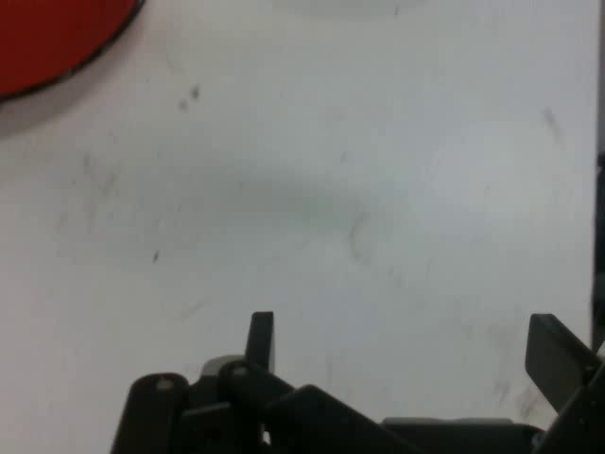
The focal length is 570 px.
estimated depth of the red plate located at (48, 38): 38.3 centimetres
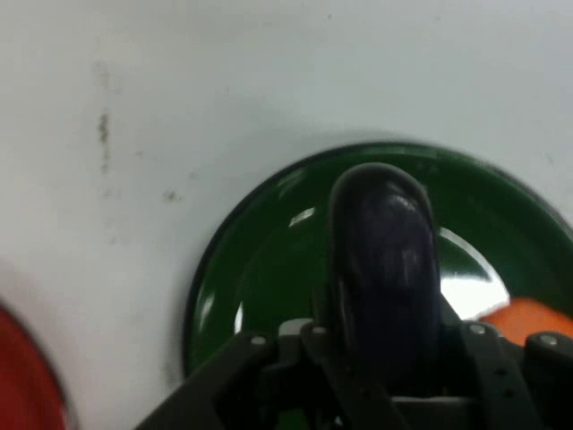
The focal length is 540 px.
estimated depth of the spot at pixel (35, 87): 34.0 centimetres
